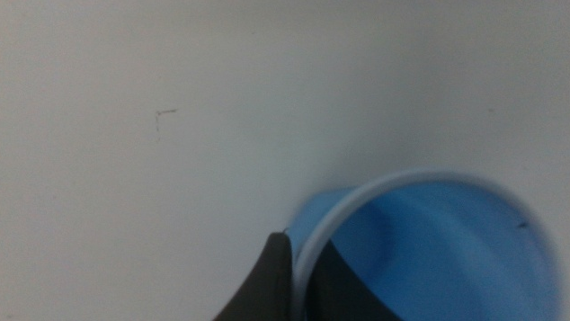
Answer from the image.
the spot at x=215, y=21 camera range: 6.9 inches.
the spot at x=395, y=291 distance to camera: 6.7 inches.
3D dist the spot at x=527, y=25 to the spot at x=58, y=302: 9.4 inches.
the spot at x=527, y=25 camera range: 7.2 inches.
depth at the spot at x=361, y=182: 7.1 inches.
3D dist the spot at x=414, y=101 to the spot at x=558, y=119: 2.7 inches.
